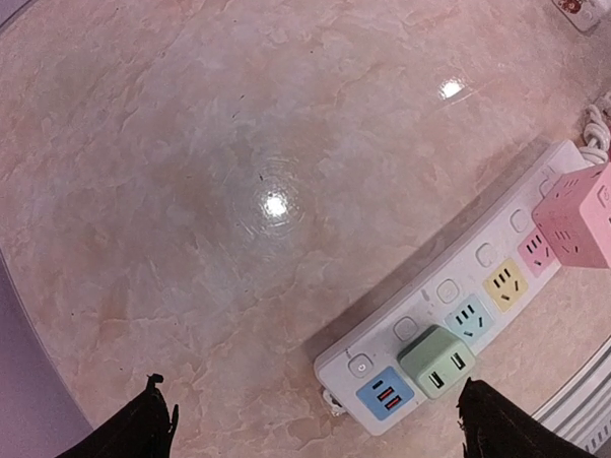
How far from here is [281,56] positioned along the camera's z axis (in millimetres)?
290

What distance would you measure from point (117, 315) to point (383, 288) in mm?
227

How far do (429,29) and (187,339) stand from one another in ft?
1.163

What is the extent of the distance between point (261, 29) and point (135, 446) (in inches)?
12.70

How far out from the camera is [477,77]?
289 mm

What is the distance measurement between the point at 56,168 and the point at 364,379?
0.331m

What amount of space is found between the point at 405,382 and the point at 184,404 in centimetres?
18.5

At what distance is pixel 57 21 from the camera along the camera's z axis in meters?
0.295

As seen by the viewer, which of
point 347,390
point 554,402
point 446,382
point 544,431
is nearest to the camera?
point 544,431

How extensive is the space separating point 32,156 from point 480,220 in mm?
421

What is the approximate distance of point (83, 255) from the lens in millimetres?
280

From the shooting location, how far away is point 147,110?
0.942 feet

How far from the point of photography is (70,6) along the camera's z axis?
0.296m

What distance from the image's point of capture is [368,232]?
0.281 m

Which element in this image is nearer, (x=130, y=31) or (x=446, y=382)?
(x=446, y=382)

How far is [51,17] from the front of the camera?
295 mm

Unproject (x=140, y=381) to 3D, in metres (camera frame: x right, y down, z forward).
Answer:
(-0.145, 0.133, 0.273)

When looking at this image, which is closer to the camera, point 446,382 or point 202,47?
point 446,382

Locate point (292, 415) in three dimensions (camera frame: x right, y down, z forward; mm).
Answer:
(-11, 156, 272)

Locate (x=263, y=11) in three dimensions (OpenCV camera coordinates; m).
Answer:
(-0.040, -0.204, 0.293)

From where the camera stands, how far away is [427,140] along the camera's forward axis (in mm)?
285

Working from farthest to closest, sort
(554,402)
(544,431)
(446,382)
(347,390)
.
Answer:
(554,402) → (347,390) → (446,382) → (544,431)

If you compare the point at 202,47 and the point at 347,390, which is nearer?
the point at 347,390
